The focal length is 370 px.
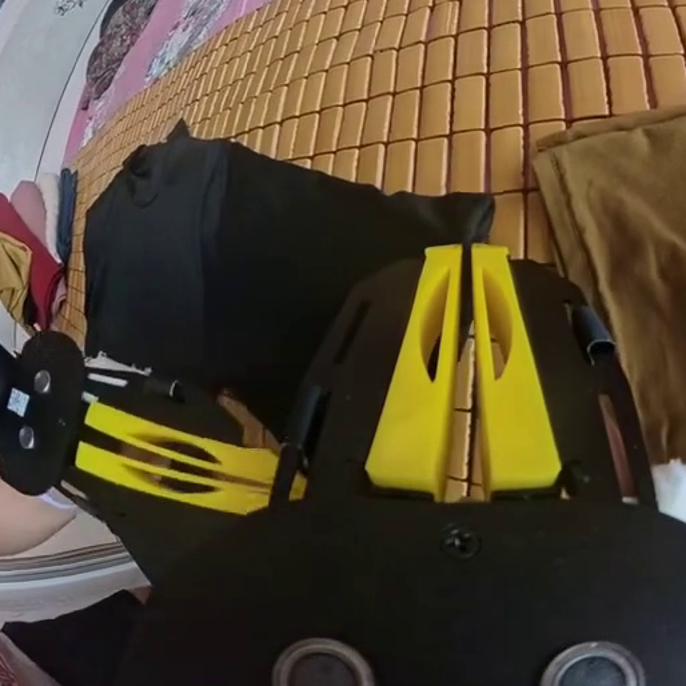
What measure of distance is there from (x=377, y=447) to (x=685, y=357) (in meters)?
0.15

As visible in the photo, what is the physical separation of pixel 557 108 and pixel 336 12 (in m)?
0.27

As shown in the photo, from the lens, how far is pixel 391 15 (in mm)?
246

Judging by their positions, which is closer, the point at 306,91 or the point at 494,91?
the point at 494,91

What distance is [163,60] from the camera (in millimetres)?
636

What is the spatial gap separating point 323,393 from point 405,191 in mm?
194

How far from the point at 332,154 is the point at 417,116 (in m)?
0.08

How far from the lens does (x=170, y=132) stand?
1.616 feet

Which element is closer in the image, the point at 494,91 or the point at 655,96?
the point at 655,96

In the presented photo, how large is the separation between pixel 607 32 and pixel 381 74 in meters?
0.18

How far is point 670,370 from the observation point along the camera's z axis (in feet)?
0.41

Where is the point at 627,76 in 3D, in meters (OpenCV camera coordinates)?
(0.154, -0.147, 0.130)

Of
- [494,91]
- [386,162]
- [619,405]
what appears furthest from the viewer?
[386,162]

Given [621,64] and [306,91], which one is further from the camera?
[306,91]

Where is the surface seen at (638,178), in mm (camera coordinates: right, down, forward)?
(138, -74, 127)

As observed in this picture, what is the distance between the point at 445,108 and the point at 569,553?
256 millimetres

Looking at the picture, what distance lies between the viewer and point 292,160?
12.42 inches

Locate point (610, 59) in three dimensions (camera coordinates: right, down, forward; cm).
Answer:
(14.8, -16.3, 13.5)

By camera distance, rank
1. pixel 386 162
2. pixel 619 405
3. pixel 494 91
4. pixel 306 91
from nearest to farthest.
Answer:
pixel 619 405 < pixel 494 91 < pixel 386 162 < pixel 306 91

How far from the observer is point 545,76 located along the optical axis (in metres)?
0.16

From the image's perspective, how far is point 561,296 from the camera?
81 mm

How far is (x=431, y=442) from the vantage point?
6.8cm

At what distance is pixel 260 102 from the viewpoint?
35.2 centimetres
